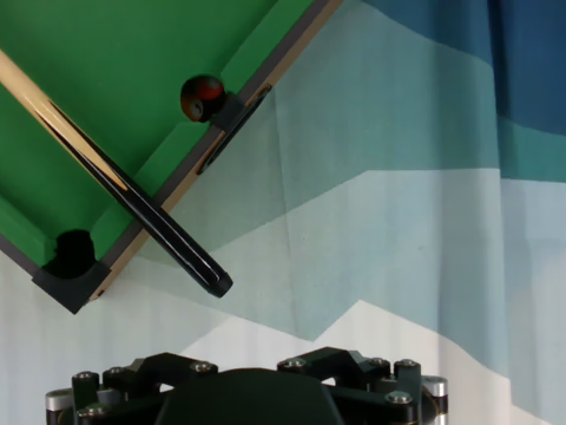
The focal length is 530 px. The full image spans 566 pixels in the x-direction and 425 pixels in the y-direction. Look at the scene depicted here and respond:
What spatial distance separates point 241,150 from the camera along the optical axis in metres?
0.445

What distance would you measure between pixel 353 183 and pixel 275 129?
8.0cm

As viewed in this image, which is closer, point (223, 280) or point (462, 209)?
point (223, 280)

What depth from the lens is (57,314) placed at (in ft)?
1.426

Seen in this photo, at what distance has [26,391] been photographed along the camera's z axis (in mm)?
433

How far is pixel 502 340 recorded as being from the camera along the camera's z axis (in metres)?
0.434

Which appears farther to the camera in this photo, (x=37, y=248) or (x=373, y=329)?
(x=373, y=329)

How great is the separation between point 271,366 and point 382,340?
0.096 metres

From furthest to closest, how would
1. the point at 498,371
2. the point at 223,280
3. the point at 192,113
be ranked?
the point at 498,371 > the point at 192,113 > the point at 223,280

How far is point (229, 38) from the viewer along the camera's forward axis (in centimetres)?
38.7

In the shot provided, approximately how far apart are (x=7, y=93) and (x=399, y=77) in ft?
1.003

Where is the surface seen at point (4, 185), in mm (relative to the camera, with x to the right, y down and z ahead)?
(-202, -19, 377)

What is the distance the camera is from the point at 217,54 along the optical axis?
0.387 meters

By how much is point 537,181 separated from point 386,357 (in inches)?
7.61

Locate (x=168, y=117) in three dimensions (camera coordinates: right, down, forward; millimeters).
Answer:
(-84, -69, 385)

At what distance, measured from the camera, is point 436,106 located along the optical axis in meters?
0.454

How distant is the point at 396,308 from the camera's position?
0.454 meters

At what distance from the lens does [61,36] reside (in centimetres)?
38.0

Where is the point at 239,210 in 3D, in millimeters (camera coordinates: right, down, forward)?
(-36, -1, 445)

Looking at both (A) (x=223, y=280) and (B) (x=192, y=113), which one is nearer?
(A) (x=223, y=280)

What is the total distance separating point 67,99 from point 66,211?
81 mm

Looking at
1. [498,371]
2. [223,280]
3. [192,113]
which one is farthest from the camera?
[498,371]

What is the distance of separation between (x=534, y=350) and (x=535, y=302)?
0.131 feet
